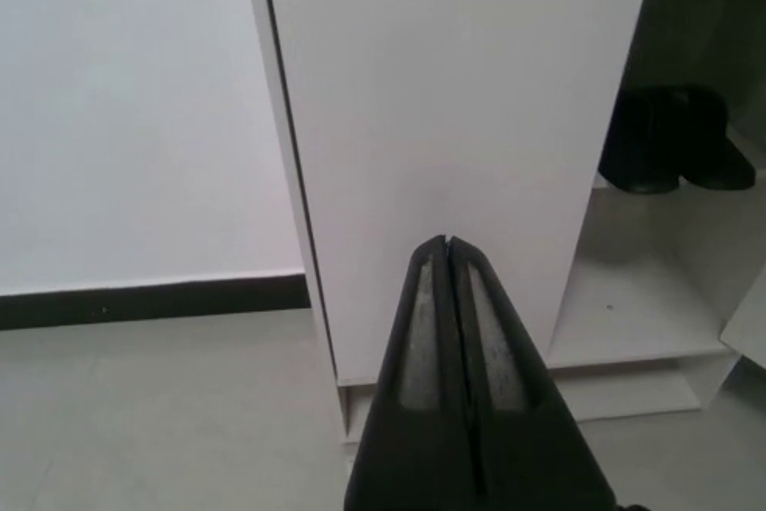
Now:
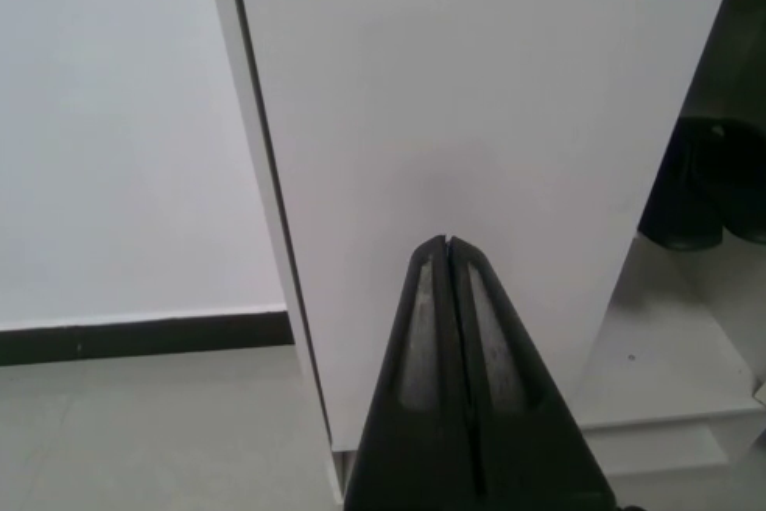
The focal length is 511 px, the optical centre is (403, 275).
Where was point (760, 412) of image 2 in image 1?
[725, 353]
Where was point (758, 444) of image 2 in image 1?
[727, 386]
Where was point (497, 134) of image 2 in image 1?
[476, 81]
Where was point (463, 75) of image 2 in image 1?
[446, 30]
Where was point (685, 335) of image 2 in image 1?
[659, 287]
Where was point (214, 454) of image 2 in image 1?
[231, 402]
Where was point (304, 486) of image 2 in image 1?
[314, 428]
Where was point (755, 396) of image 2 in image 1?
[720, 338]
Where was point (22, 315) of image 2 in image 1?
[54, 279]
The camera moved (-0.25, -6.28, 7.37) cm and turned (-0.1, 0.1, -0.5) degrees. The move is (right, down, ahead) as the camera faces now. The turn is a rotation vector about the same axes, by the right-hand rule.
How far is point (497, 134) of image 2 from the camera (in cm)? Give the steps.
Same point in image 1: (476, 81)
Lens distortion: small
With the camera's turn undone = (476, 81) rotated by (0.1, -0.1, 0.5) degrees = (477, 81)
Parallax in y = 81 − 134 = -53 px
Pixels from centre = 81 − 275 = -194 px
Depth = (focal length × move down − pixels from centre × move ahead) / parallax = (511 × (-6.28) − (-194) × 7.37) / (-53) = (-3209.08 − (-1429.78)) / (-53) = -1779.3 / (-53) = 33.6 cm
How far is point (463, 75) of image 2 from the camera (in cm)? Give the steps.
Same point in image 1: (446, 30)
Lens distortion: small
With the camera's turn undone = (446, 30) rotated by (0.1, -0.1, 0.5) degrees = (447, 29)
Parallax in y = 29 − 75 = -46 px
Pixels from centre = 29 − 275 = -246 px
Depth = (focal length × move down − pixels from centre × move ahead) / parallax = (511 × (-6.28) − (-246) × 7.37) / (-46) = (-3209.08 − (-1813.02)) / (-46) = -1396.06 / (-46) = 30.3 cm
